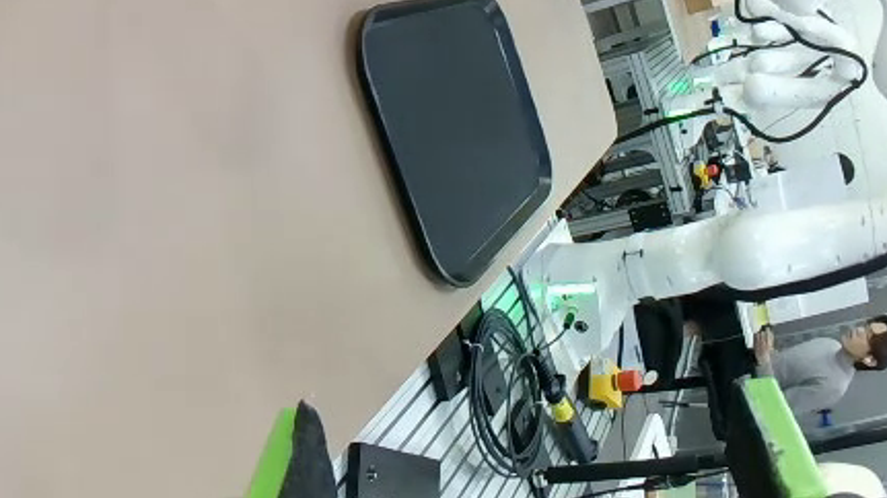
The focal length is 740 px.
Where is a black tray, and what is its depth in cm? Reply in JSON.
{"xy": [443, 75], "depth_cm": 73.8}
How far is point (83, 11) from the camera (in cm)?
36.6
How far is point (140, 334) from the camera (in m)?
0.363
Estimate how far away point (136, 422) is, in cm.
34.7
